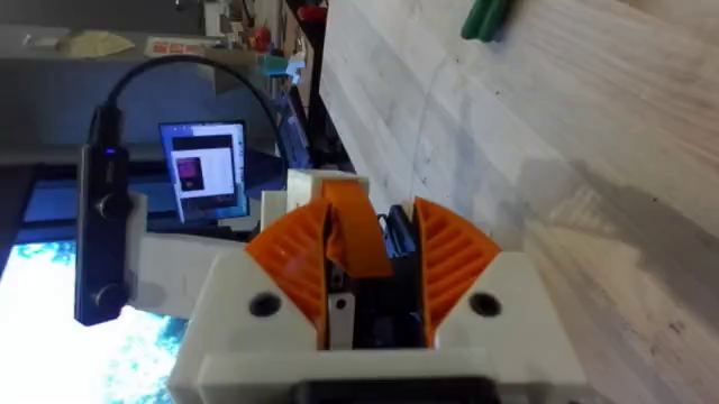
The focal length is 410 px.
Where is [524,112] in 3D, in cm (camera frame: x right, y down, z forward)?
(11.7, -6.1, 30.1)

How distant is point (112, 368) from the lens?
1.94 meters

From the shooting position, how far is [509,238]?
322 mm

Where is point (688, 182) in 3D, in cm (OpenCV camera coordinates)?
(15.8, -0.7, 20.0)

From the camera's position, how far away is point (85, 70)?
70.94 inches

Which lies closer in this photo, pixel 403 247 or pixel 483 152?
pixel 483 152

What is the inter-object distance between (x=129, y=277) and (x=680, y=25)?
353 millimetres

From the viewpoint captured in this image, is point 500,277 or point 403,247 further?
point 403,247

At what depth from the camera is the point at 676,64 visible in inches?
7.95

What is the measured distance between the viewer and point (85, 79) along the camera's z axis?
181.8cm

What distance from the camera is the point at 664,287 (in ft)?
0.70

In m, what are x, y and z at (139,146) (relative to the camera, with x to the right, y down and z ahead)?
(-1.100, -0.245, 2.012)

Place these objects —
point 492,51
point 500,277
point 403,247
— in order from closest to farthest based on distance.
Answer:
point 500,277
point 492,51
point 403,247

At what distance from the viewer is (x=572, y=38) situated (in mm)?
259

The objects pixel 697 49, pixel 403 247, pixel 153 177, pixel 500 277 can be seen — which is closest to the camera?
pixel 500 277

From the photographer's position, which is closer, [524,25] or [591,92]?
[591,92]

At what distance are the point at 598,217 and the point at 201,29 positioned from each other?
8.620 ft

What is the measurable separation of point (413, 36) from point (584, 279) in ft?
1.01

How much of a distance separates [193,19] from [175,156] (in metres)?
1.45

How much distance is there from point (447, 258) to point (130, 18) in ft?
8.65

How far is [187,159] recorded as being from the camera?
4.468 feet

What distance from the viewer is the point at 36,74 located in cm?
175.1

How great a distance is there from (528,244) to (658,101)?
0.420ft
